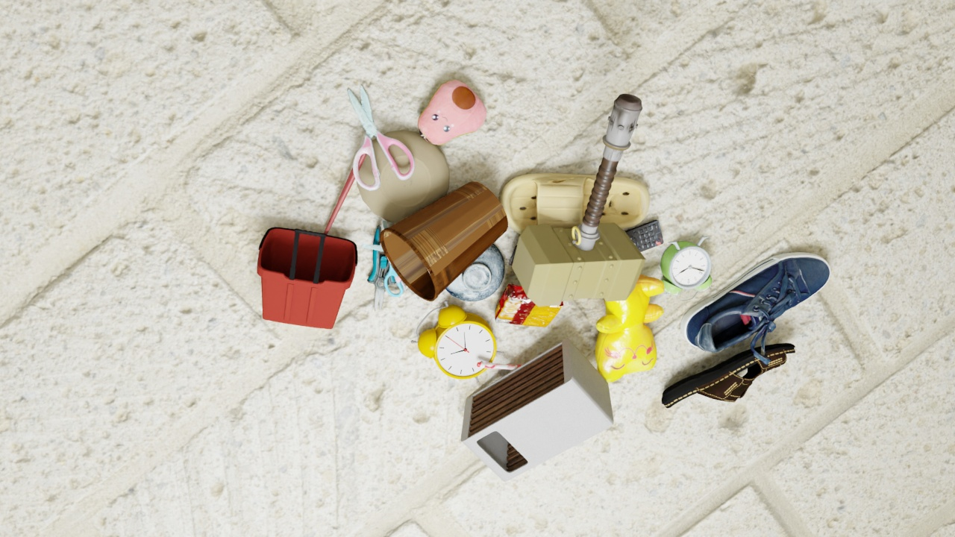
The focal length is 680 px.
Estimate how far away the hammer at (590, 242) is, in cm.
102.1
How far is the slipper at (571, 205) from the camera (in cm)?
114.1
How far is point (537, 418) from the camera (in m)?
1.111
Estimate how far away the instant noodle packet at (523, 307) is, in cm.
115.1
